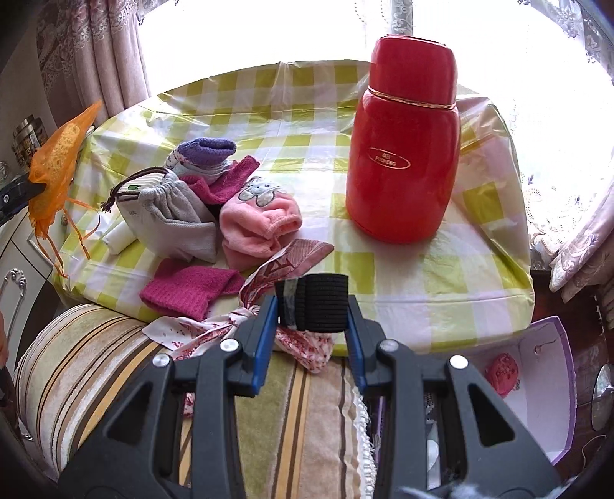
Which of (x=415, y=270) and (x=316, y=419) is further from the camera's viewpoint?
(x=415, y=270)

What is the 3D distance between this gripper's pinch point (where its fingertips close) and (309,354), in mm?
78

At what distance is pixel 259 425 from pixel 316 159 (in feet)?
1.37

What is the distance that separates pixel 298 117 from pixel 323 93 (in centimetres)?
9.6

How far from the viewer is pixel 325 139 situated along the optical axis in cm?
48.8

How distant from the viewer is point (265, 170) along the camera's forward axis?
417 mm

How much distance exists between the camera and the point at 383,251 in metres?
0.27

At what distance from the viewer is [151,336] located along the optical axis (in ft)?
0.65

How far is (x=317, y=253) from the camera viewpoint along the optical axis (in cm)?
27.2

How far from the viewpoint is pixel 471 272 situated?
0.24m

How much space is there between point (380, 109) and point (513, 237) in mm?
245

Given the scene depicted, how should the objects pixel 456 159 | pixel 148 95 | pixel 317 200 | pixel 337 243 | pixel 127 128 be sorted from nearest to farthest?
pixel 456 159 → pixel 337 243 → pixel 317 200 → pixel 127 128 → pixel 148 95

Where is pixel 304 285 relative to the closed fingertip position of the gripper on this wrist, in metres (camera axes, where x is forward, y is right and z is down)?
(-0.021, -0.004, -0.015)

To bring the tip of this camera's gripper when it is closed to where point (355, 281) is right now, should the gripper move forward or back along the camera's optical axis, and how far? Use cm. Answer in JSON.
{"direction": "forward", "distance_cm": 12.1}

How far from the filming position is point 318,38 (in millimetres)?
475

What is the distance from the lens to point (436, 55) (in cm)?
13.6

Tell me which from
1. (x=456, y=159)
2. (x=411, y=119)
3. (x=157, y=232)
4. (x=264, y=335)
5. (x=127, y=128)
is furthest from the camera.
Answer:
(x=127, y=128)

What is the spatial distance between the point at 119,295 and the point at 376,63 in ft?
1.41

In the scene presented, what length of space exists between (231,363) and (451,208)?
1.164 feet

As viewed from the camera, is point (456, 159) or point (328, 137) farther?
point (328, 137)

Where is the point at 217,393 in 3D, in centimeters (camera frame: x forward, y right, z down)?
(5.2, -2.6, 4.4)

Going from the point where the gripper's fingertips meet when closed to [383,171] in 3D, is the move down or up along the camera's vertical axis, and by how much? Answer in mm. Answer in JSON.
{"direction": "up", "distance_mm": 102}

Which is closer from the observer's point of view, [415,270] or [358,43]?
[415,270]

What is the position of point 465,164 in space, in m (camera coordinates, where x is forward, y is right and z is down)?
(0.293, 0.237, -0.113)

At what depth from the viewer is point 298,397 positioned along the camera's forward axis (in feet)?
0.51

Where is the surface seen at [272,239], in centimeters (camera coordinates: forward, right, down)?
(25.9, -4.3, 0.1)
